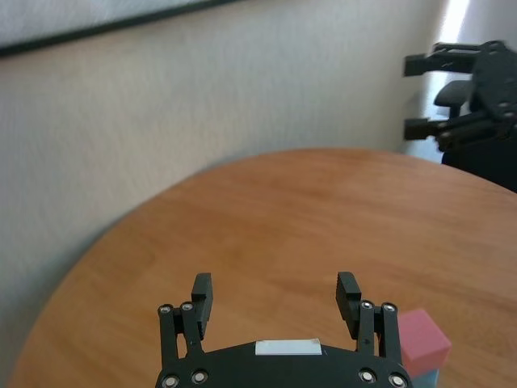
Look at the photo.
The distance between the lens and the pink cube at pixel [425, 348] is 20.6cm.
